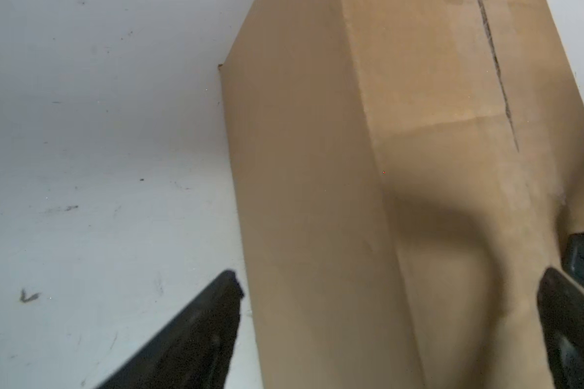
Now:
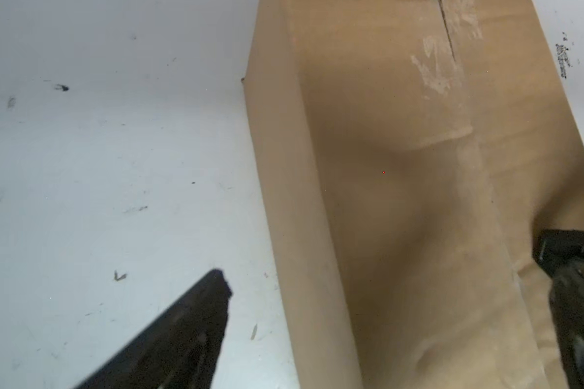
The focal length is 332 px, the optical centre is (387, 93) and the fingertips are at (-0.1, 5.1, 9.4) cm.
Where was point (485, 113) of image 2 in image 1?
[516, 94]
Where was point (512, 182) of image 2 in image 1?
[540, 168]
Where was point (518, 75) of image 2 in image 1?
[540, 62]
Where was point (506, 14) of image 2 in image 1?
[526, 2]
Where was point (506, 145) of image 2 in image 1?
[534, 130]
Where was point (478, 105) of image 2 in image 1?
[510, 86]
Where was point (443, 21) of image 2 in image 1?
out of view
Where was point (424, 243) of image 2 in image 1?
[475, 222]
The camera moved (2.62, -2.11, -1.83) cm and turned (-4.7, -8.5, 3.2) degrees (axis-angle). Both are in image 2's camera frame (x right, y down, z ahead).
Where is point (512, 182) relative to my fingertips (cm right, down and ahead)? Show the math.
In image 1: (540, 168)
Lens distortion: small
Corrected for the turn = (540, 168) rotated by (4.7, 8.5, -3.2) degrees = (605, 134)
Disparity in x = 605 − 512 = 93 px
Pixels from centre = 605 − 387 = 218 px
Depth = (focal length × move right − pixels from centre × move ahead) ÷ disparity = (332 × 2.62 − 218 × (-1.83)) ÷ 93 = (869.84 − (-398.94)) ÷ 93 = 1268.78 ÷ 93 = 13.6 cm
Right of the camera ≈ 5.2 cm
Down from the camera ≈ 3.4 cm
Offset = (right, down, depth) − fingertips = (5.2, 3.4, 13.6) − (-0.1, 5.1, 9.4) = (5.3, -1.7, 4.2) cm
Between the fingers? no
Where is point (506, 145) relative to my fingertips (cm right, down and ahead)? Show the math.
In image 1: (534, 130)
Lens distortion: small
Corrected for the turn = (534, 130) rotated by (4.7, 8.5, -3.2) degrees = (598, 94)
Disparity in x = 598 − 506 = 92 px
Pixels from centre = 598 − 387 = 211 px
Depth = (focal length × move right − pixels from centre × move ahead) ÷ disparity = (332 × 2.62 − 211 × (-1.83)) ÷ 92 = (869.84 − (-386.13)) ÷ 92 = 1255.97 ÷ 92 = 13.7 cm
Right of the camera = (x − centre x) × depth ÷ focal length = (506 − 387) × 13.7 ÷ 332 = 4.9 cm
Down from the camera = (y − centre y) × depth ÷ focal length = (145 − 93) × 13.7 ÷ 332 = 2.1 cm
Offset = (right, down, depth) − fingertips = (4.9, 2.1, 13.7) − (-0.1, 5.1, 9.4) = (5.0, -3.0, 4.3) cm
Between the fingers? no
